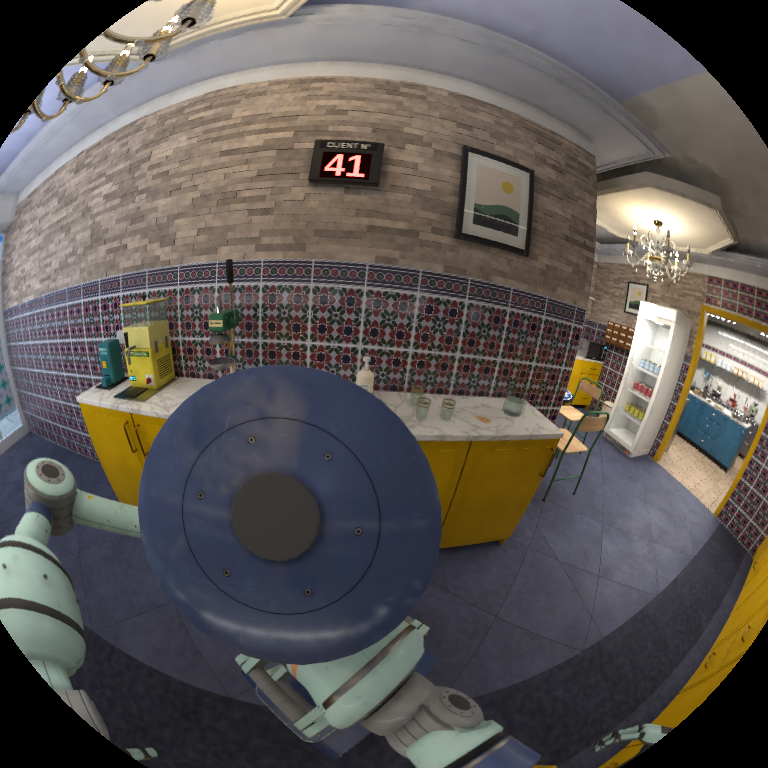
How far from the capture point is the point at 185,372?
124.4cm

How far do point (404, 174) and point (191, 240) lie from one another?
1.100 meters

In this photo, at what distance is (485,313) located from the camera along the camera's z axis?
128.8cm

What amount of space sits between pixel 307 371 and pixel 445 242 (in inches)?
46.12

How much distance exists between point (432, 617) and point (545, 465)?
0.976m

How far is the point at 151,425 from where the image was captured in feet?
2.962

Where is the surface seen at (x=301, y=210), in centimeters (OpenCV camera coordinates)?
(-37.6, -79.1, 102.5)

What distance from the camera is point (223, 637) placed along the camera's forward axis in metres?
0.117

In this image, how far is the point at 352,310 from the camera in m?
1.229

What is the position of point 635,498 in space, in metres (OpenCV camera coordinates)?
(2.541, 1.157, 1.726)

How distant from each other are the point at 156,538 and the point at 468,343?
1.391 m

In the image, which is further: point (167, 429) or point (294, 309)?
point (294, 309)

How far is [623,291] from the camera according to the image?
9.757 ft

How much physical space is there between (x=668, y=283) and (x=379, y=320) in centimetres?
419.6

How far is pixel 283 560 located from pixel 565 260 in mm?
1739

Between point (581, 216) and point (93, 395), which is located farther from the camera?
point (581, 216)

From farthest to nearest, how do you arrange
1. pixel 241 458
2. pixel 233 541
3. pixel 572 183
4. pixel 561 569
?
pixel 561 569
pixel 572 183
pixel 241 458
pixel 233 541

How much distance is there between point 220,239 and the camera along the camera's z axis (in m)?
1.022

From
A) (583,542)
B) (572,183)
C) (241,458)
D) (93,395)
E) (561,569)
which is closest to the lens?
(241,458)

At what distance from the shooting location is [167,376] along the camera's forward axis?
44.37 inches

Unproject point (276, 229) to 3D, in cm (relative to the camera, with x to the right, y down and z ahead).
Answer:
(-49.5, -71.2, 104.4)

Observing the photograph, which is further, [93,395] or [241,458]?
[93,395]

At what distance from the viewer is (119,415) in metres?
0.870
